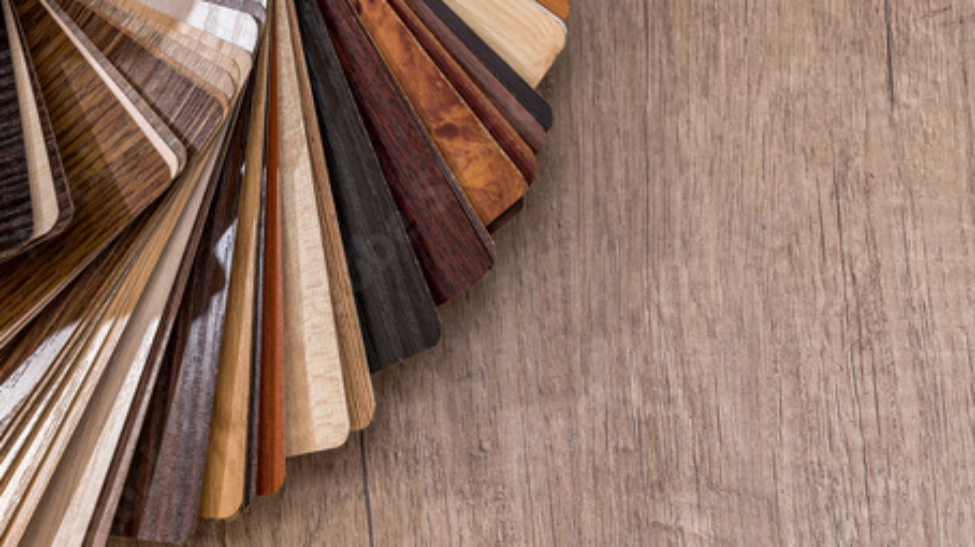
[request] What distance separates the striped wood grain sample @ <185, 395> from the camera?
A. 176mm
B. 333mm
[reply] B
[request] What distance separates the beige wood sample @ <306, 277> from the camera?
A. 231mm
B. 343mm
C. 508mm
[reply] B
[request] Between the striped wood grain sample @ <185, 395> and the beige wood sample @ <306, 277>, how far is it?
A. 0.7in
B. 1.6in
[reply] B
